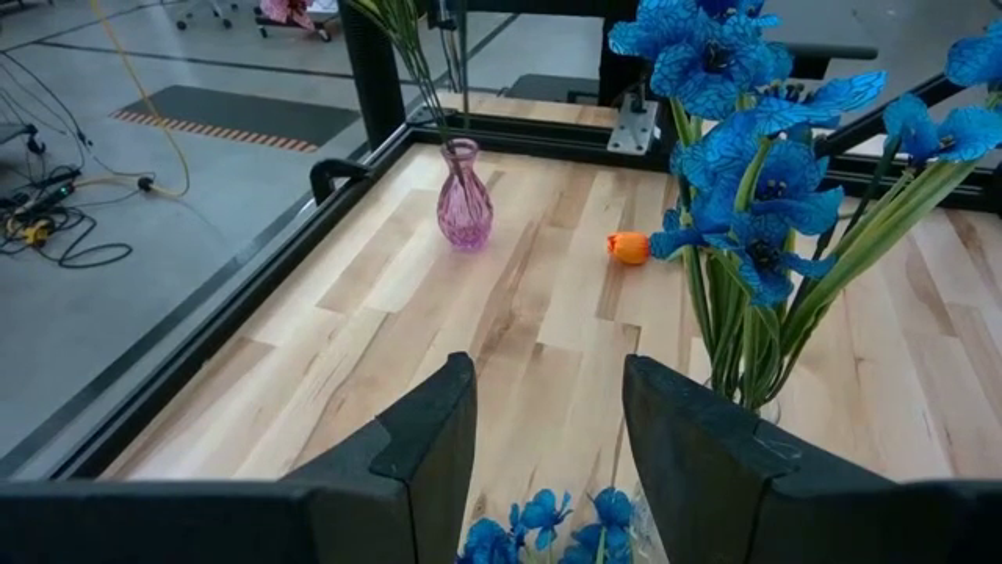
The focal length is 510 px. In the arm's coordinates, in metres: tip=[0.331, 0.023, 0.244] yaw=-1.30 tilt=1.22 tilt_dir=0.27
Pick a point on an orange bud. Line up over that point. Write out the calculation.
Orange bud: at (628, 245)
Going straight down, the gripper lands: below the image
Offset right in the image: about 0.109 m
Offset up in the image: about 0.342 m
Image right, in the arm's axes = (cos(yaw), sin(yaw)) = (cos(-1.30), sin(-1.30)) = (0.267, -0.964)
Image up, in the arm's axes = (-sin(yaw), cos(yaw)) = (0.964, 0.267)
Move = offset right * image right + offset up * image up = 0.109 * (0.267, -0.964) + 0.342 * (0.964, 0.267) = (0.359, -0.014) m
Goal = tip + move = (0.331, 0.023) + (0.359, -0.014) = (0.690, 0.009) m
Distance to move = sqrt(0.359^2 + (-0.014)^2) = 0.359 m
Lined up before the move (within 0.02 m)? 0.359 >= 0.02, so no
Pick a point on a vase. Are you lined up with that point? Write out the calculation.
Vase: at (464, 206)
Going straight down, the gripper lands: below the image
Offset right in the image: about -0.056 m
Offset up in the image: about 0.384 m
Image right, in the arm's axes = (cos(yaw), sin(yaw)) = (cos(-1.30), sin(-1.30)) = (0.267, -0.964)
Image up, in the arm's axes = (-sin(yaw), cos(yaw)) = (0.964, 0.267)
Move = offset right * image right + offset up * image up = -0.056 * (0.267, -0.964) + 0.384 * (0.964, 0.267) = (0.355, 0.157) m
Goal = tip + move = (0.331, 0.023) + (0.355, 0.157) = (0.686, 0.180) m
Distance to move = sqrt(0.355^2 + 0.157^2) = 0.388 m
Lined up (within 0.02 m)? 0.388 >= 0.02, so no
